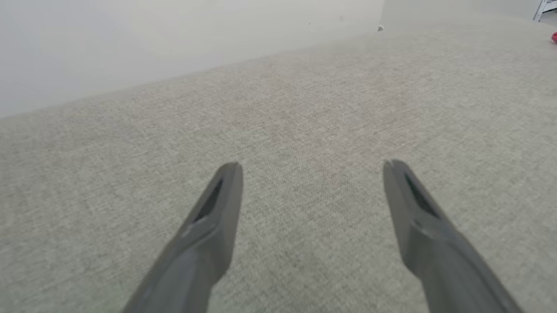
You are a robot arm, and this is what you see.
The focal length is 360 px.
> What is the depth value of the spot at [234, 40]?
396 millimeters
> camera to the spot at [75, 184] distance pls
160 millimeters
> Quick one: how much further out is the spot at [18, 18] than the spot at [55, 203]?
124 millimeters
> What's farther from the viewpoint: the spot at [59, 129] or the spot at [142, 73]?
The spot at [142, 73]
> How far is it from the spot at [234, 40] over to the spot at [75, 184]?
279 millimeters
> What's the depth to the spot at [180, 1]?
338 millimeters
